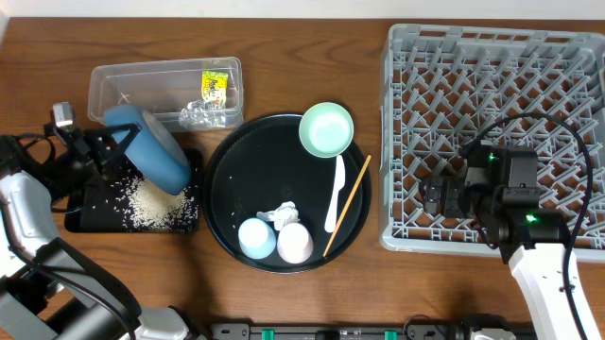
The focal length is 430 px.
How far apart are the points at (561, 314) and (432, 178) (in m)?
0.29
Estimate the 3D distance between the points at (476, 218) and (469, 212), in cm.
1.9
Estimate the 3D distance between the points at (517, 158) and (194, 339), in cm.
55.8
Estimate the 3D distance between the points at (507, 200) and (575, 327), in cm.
18.3
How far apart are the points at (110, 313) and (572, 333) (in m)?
0.48
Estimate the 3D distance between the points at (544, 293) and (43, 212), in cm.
60.0
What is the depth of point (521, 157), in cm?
57.6
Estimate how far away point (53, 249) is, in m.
0.43
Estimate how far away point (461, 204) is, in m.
0.70
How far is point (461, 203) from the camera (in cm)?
69.7
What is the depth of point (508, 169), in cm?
58.6
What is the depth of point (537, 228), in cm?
52.9
